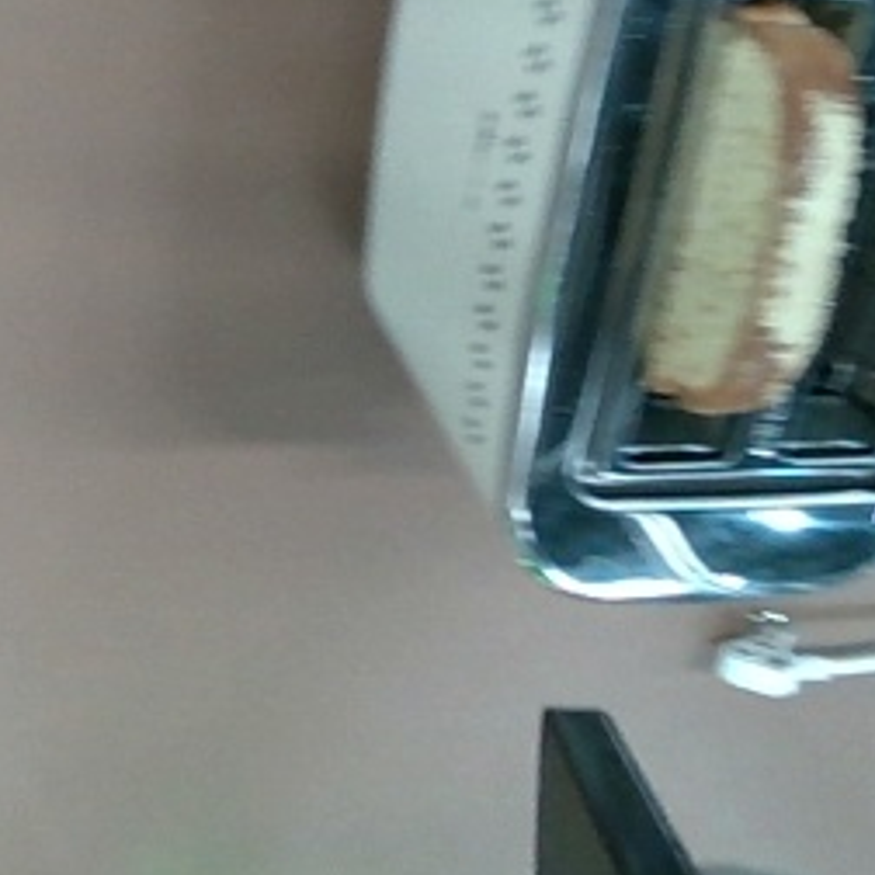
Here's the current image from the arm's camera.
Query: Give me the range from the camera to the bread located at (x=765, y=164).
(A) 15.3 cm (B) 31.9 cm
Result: (B)
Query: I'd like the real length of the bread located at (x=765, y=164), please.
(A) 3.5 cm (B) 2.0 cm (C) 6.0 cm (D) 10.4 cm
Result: (D)
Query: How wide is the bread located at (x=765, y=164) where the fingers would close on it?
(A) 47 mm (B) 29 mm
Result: (A)
